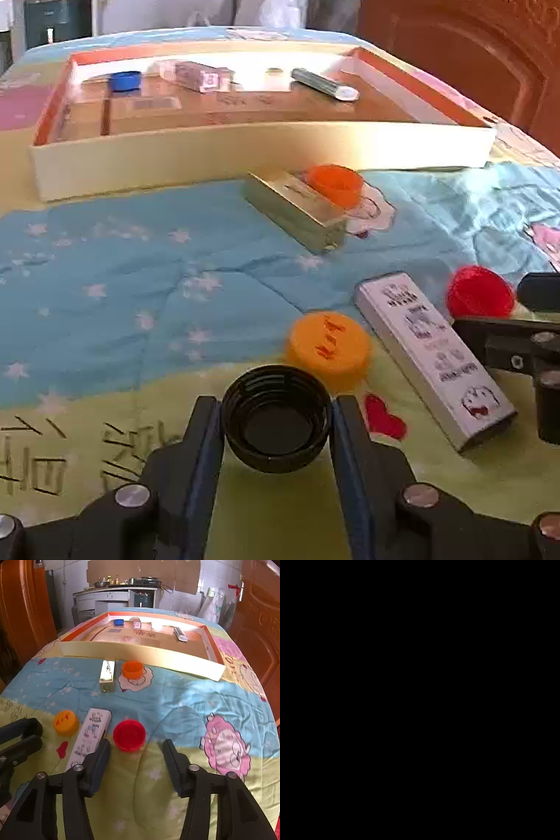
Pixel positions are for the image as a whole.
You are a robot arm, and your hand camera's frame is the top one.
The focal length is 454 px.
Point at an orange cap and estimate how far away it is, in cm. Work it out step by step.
Pixel: (330, 351)
Endpoints: (293, 323), (367, 373)
Apparent size = √((367 - 293)² + (373 - 323)²) = 89 px
Actual size ≈ 3.1 cm
Distance = focal length · actual size / apparent size = 454 · 3.1 / 89 = 15.8 cm
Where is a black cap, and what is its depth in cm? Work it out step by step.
Pixel: (278, 430)
Endpoints: (276, 364), (276, 473)
Apparent size = 473 - 364 = 109 px
Actual size ≈ 3.0 cm
Distance = focal length · actual size / apparent size = 454 · 3.0 / 109 = 12.5 cm
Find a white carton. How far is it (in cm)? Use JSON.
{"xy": [433, 358], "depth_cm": 15.3}
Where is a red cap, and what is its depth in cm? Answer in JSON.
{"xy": [481, 291], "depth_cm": 18.2}
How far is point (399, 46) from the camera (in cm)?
93.4
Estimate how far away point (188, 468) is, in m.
0.087
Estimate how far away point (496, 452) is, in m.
0.136
